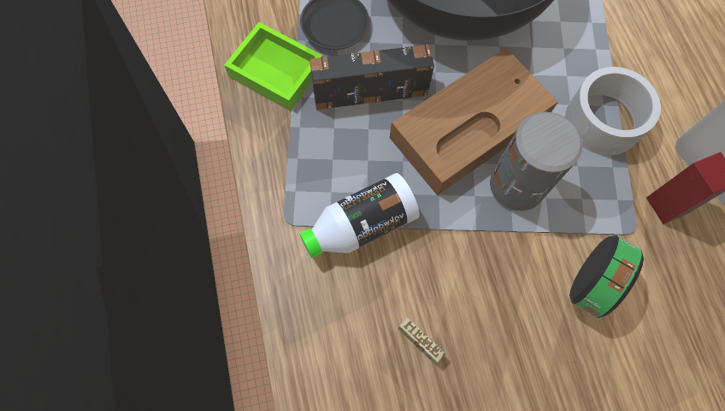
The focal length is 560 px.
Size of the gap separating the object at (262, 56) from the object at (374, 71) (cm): 0.7
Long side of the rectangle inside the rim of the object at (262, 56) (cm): 8.3
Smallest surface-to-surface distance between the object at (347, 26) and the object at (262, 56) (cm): 1.5
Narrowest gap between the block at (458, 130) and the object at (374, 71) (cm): 1.9
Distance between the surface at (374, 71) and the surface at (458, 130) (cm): 12.1
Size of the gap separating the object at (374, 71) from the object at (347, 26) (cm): 4.5
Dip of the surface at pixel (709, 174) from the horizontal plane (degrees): 1
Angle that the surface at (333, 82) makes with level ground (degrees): 88
